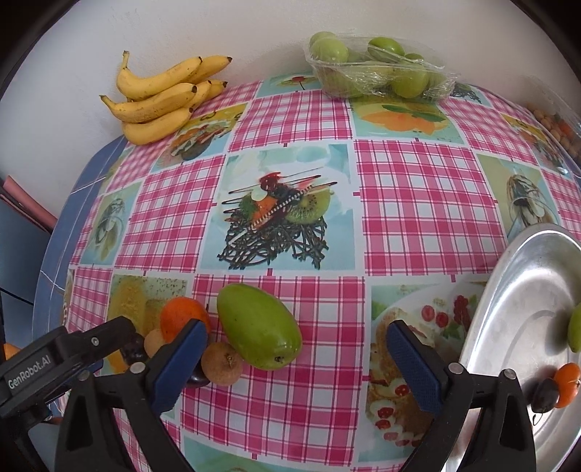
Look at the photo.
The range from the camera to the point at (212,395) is 12.3 centimeters.
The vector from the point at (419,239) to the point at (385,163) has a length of 7.1 centimeters.
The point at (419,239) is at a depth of 13.5 centimeters.
